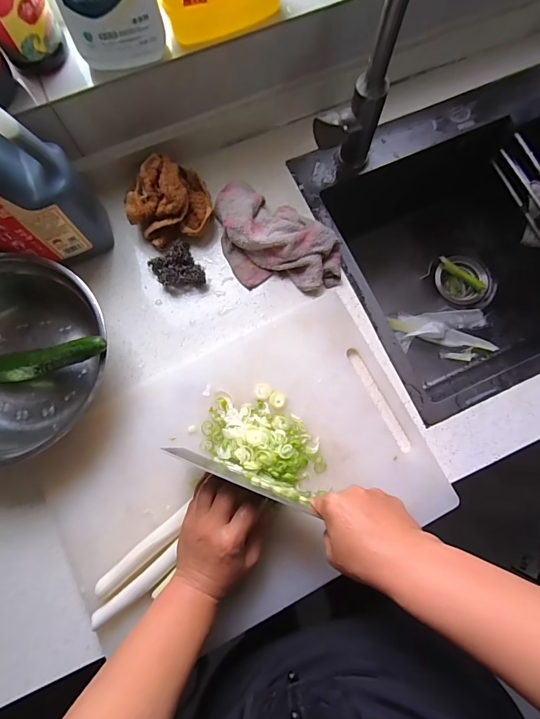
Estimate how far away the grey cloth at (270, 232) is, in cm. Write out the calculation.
Edge pixels: (215, 214), (341, 276)
True size ≈ 20.3 cm
Size in the image = sqrt((341 - 215)^2 + (276 - 214)^2) = 140 px
Focal length ≈ 380 px
Depth = focal length * true size / size in the image = 380 * 20.3 / 140 = 55.1 cm
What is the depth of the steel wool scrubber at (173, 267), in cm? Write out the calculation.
Edge pixels: (173, 241), (204, 287)
True size ≈ 8.0 cm
Size in the image = sqrt((204 - 173)^2 + (287 - 241)^2) = 55 px
Depth = focal length * true size / size in the image = 380 * 8.0 / 55 = 55.3 cm
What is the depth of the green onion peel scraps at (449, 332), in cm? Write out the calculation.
Edge pixels: (390, 327), (486, 323)
True size ≈ 19.6 cm
Size in the image = sqrt((486 - 390)^2 + (327 - 323)^2) = 96 px
Depth = focal length * true size / size in the image = 380 * 19.6 / 96 = 77.6 cm
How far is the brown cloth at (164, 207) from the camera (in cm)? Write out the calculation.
Edge pixels: (128, 191), (203, 232)
True size ≈ 12.5 cm
Size in the image = sqrt((203 - 128)^2 + (232 - 191)^2) = 85 px
Depth = focal length * true size / size in the image = 380 * 12.5 / 85 = 55.9 cm
